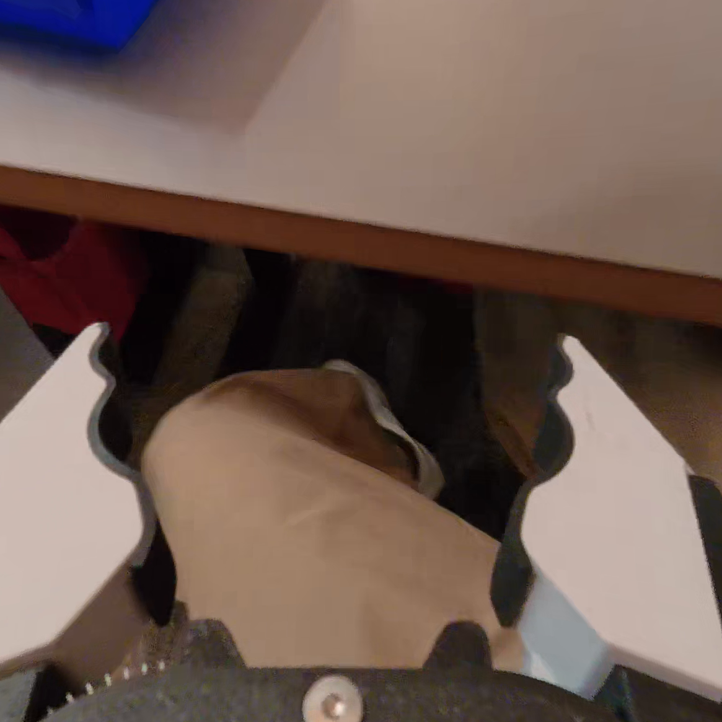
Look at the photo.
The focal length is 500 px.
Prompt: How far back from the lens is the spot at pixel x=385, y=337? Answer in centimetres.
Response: approximately 96.1 cm

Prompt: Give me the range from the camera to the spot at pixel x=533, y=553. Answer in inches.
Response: approximately 2.8 in

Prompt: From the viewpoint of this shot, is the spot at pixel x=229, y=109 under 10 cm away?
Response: no

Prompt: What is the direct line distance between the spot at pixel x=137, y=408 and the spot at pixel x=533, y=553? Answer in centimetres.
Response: approximately 95.9 cm

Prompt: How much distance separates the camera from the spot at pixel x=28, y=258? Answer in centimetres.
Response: approximately 79.8 cm

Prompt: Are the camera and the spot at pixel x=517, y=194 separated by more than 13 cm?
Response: yes

